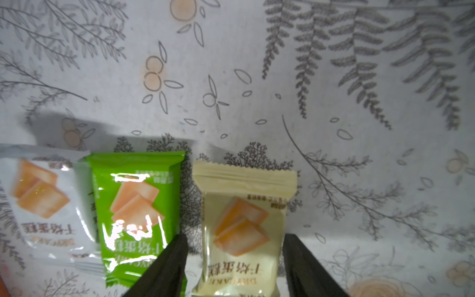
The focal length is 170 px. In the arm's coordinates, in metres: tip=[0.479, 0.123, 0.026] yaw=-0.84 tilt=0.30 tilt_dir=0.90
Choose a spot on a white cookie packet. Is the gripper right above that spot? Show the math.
White cookie packet: at (45, 175)
Where the gripper would land: (236, 243)
Gap right in the image ≈ -0.098 m
Gap up in the image ≈ 0.038 m
Image right, in the arm's axes = (cos(yaw), sin(yaw)) = (cos(-0.84), sin(-0.84)) = (0.667, -0.745)
Image up, in the arm's axes = (-sin(yaw), cos(yaw)) = (0.745, 0.667)
Move = gap right * image right + gap up * image up = -0.098 * (0.667, -0.745) + 0.038 * (0.745, 0.667) = (-0.037, 0.098) m
New position = tip + move = (0.479, 0.123) + (-0.037, 0.098) = (0.442, 0.221) m
Length of the move = sqrt((-0.037)^2 + 0.098^2) = 0.105 m
Lined up (within 0.02 m)? 0.105 >= 0.02, so no
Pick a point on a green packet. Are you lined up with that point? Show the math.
Green packet: at (136, 180)
Where the gripper would land: (236, 243)
Gap right in the image ≈ -0.050 m
Gap up in the image ≈ 0.037 m
Image right, in the arm's axes = (cos(yaw), sin(yaw)) = (cos(-0.84), sin(-0.84)) = (0.667, -0.745)
Image up, in the arm's axes = (-sin(yaw), cos(yaw)) = (0.745, 0.667)
Move = gap right * image right + gap up * image up = -0.050 * (0.667, -0.745) + 0.037 * (0.745, 0.667) = (-0.006, 0.062) m
New position = tip + move = (0.479, 0.123) + (-0.006, 0.062) = (0.473, 0.185) m
Length of the move = sqrt((-0.006)^2 + 0.062^2) = 0.062 m
Lined up (within 0.02 m)? 0.062 >= 0.02, so no
